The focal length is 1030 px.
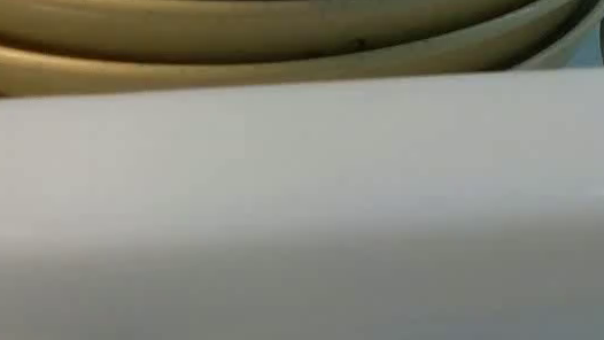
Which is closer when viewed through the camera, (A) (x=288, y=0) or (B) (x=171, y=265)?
(B) (x=171, y=265)

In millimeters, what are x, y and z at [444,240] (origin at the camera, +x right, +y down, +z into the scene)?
(19, 10, 138)

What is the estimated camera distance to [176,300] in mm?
148

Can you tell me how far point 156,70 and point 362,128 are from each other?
102mm

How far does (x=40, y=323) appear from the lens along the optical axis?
0.498ft

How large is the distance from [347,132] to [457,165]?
0.054ft

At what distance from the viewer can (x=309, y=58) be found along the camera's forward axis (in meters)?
0.24

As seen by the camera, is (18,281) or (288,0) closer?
(18,281)

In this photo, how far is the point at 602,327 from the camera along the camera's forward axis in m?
0.15

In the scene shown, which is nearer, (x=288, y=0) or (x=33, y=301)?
(x=33, y=301)

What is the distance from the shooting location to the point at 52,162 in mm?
147

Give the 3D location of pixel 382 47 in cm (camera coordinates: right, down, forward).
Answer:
(1.8, -2.8, 23.9)

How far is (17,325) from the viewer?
0.15 meters

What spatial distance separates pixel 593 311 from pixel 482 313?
0.66 inches

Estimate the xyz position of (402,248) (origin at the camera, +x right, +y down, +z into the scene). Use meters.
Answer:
(0.013, 0.011, 0.139)

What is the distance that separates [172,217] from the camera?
0.461ft

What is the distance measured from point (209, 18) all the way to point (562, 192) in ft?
0.38

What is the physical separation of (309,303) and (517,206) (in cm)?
3.3

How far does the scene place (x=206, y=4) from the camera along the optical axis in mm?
229

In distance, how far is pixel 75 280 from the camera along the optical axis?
0.476 ft

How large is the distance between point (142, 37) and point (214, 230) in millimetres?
106
